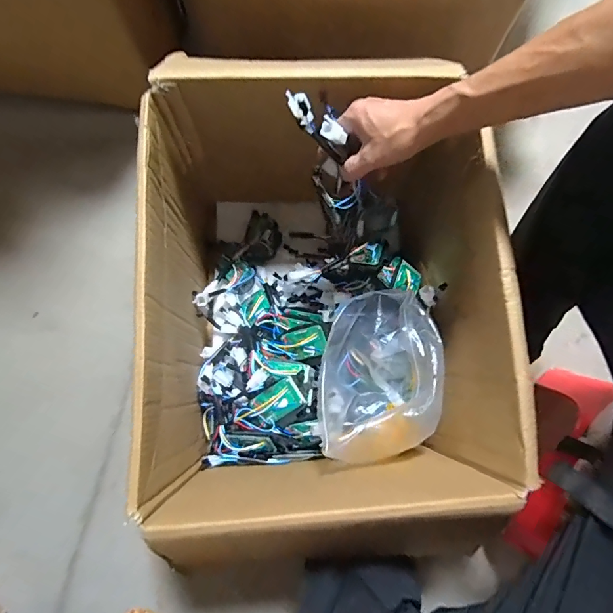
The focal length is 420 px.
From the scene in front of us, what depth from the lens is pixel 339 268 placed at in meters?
0.755

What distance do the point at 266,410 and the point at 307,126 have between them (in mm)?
430

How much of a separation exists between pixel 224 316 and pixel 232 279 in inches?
2.76

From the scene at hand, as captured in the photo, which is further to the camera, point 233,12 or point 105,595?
point 233,12

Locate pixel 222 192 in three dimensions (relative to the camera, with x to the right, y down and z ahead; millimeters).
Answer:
(-161, -220, 810)

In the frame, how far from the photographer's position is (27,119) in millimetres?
1032

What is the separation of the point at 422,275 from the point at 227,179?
40.7cm

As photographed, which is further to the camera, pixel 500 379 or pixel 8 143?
pixel 8 143

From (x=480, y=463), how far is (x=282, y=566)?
467mm

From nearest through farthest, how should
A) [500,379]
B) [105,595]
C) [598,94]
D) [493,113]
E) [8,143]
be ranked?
[598,94] → [493,113] → [500,379] → [105,595] → [8,143]

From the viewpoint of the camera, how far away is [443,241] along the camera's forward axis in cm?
66.5

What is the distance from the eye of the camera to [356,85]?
0.520 meters

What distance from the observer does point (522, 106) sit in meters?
0.393

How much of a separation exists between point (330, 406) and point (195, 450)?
0.252m

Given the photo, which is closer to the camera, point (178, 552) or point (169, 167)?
point (178, 552)

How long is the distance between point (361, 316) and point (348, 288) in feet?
0.211

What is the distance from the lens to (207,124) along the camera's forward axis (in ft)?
2.365

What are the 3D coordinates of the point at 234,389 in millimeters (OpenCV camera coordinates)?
(-125, 144, 729)

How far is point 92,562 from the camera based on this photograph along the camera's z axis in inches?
27.48

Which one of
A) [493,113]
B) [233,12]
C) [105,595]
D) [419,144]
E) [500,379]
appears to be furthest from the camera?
[233,12]

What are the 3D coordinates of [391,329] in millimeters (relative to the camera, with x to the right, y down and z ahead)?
(138, 38, 680)

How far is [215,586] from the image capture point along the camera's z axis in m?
0.735

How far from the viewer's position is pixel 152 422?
450mm
